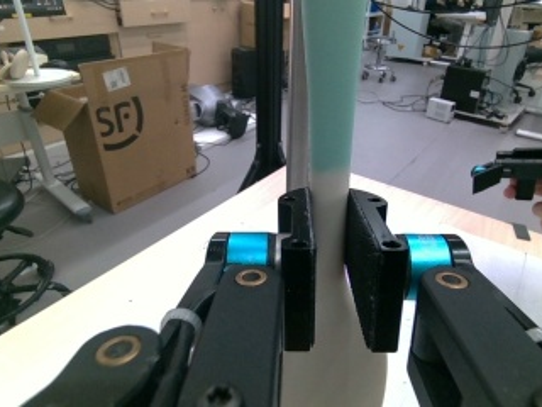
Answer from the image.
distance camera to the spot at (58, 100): 5.1 feet
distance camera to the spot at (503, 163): 1.3 feet
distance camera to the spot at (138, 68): 5.3 feet
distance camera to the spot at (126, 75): 5.2 feet
